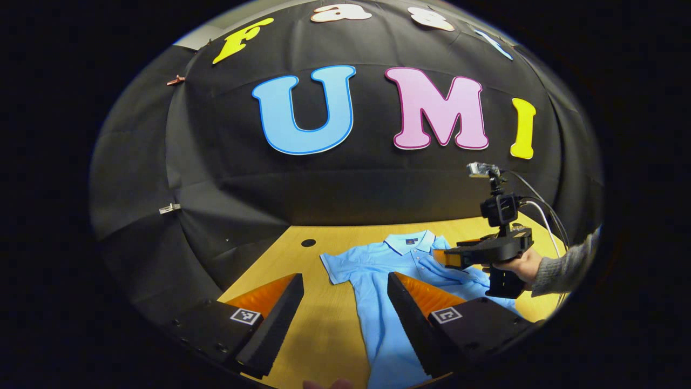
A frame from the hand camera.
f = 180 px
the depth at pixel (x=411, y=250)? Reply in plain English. Pixel (x=411, y=250) lies at roughly 18.5 inches from the camera.
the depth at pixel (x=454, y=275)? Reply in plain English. Pixel (x=454, y=275) lies at roughly 12.0 inches from the camera.
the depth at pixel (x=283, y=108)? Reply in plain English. Pixel (x=283, y=108) lies at roughly 17.7 inches from the camera.
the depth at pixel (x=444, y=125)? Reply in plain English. Pixel (x=444, y=125) lies at roughly 16.8 inches from the camera.
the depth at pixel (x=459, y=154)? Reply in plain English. Pixel (x=459, y=154) lies at roughly 18.1 inches from the camera.
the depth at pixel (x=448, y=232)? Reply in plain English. Pixel (x=448, y=232) lies at roughly 21.0 inches from the camera.
